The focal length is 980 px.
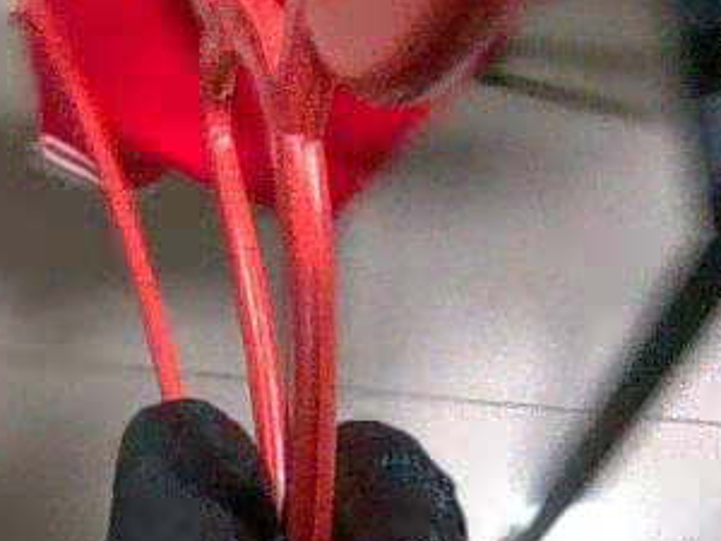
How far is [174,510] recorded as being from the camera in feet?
0.228

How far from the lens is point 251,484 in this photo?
0.074 m

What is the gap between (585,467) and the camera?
25.85 inches

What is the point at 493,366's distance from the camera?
0.913 metres

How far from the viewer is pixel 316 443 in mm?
76

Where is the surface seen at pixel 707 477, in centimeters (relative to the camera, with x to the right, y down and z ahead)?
(29.4, 18.0, 88.1)

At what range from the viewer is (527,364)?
91.7 centimetres

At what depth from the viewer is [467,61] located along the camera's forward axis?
0.191 ft

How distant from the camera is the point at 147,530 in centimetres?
6.8

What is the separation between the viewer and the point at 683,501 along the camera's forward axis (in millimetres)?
867
